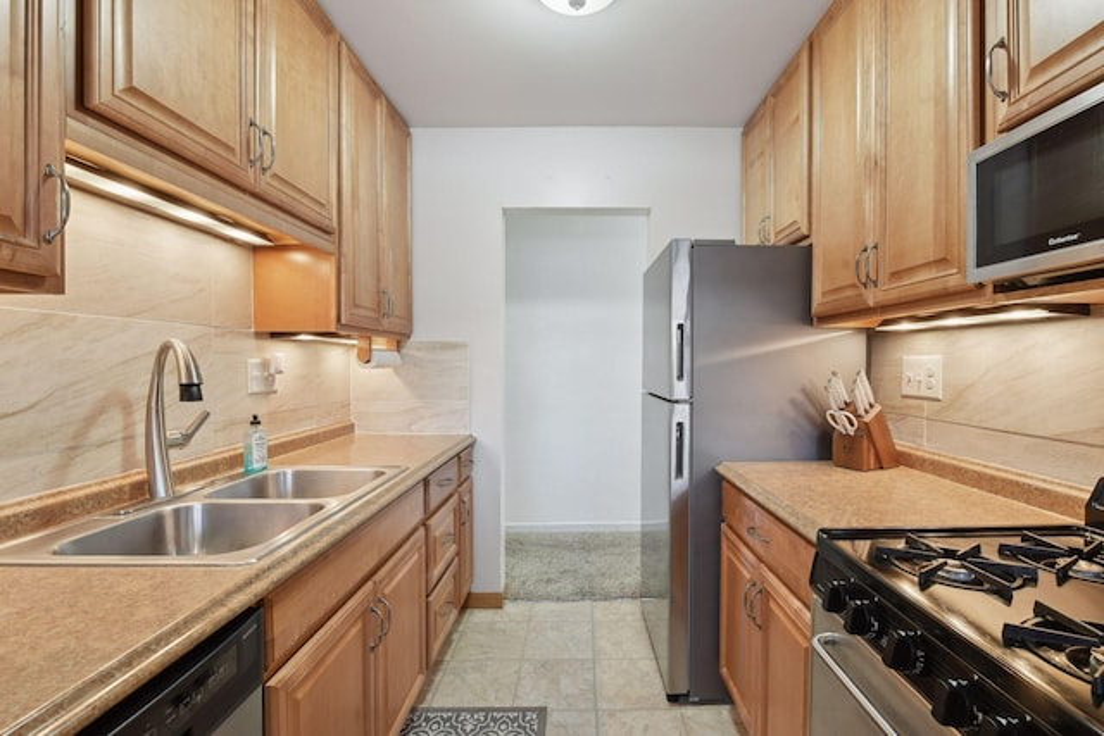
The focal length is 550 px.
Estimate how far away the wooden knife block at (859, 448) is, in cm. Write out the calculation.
Opposite edges: (831, 458), (880, 458)
Physical size ≈ 15.3 cm
Size in pixels = 880 − 831 = 49 px
Depth = focal length × physical size / size in pixels = 550 × 15.3 / 49 = 171.7 cm
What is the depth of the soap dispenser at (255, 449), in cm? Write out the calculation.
Opposite edges: (255, 414), (255, 474)
Physical size ≈ 18.6 cm
Size in pixels = 474 − 414 = 60 px
Depth = focal length × physical size / size in pixels = 550 × 18.6 / 60 = 170.5 cm
